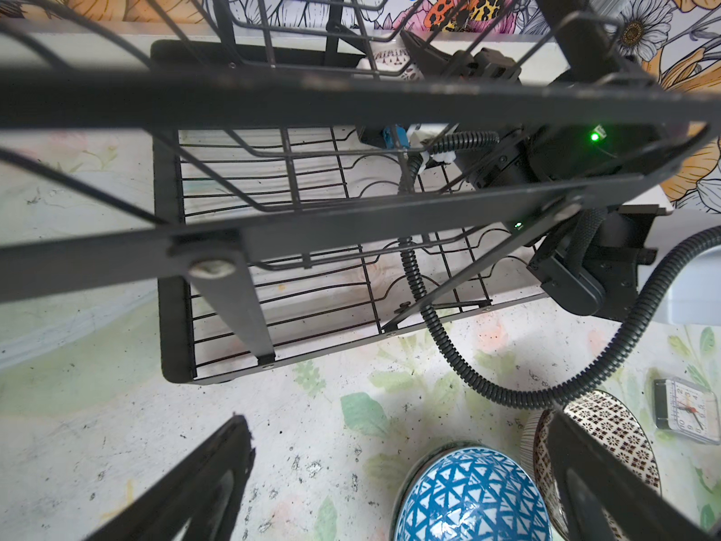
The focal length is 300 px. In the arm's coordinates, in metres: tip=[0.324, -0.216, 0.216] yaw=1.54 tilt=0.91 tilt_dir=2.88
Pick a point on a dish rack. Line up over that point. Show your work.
Dish rack: at (281, 217)
Going straight down, the gripper lands at: (334, 414)
Error right in the image ≈ -0.037 m
Error up in the image ≈ 0.040 m
Image right, in the arm's axes = (cos(yaw), sin(yaw)) = (cos(1.54), sin(1.54)) = (0.031, 1.000)
Image up, in the arm's axes = (-sin(yaw), cos(yaw)) = (-1.000, 0.031)
Move = error right × image right + error up × image up = -0.037 × (0.031, 1.000) + 0.040 × (-1.000, 0.031) = (-0.041, -0.036) m
Goal = tip + move = (0.324, -0.216) + (-0.041, -0.036) = (0.283, -0.252) m
Distance to move = √((-0.041)² + (-0.036)²) = 0.055 m
Already lined up (within 0.02 m)? 0.055 ≥ 0.02, so no
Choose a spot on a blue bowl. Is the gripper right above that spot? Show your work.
Blue bowl: at (473, 497)
Going straight down, the gripper lands at: (334, 414)
Error right in the image ≈ 0.104 m
Error up in the image ≈ -0.054 m
Image right, in the arm's axes = (cos(yaw), sin(yaw)) = (cos(1.54), sin(1.54)) = (0.031, 1.000)
Image up, in the arm's axes = (-sin(yaw), cos(yaw)) = (-1.000, 0.031)
Move = error right × image right + error up × image up = 0.104 × (0.031, 1.000) + (-0.054) × (-1.000, 0.031) = (0.057, 0.102) m
Goal = tip + move = (0.324, -0.216) + (0.057, 0.102) = (0.381, -0.114) m
Distance to move = √(0.057² + 0.102²) = 0.117 m
Lined up (within 0.02 m)? 0.117 ≥ 0.02, so no
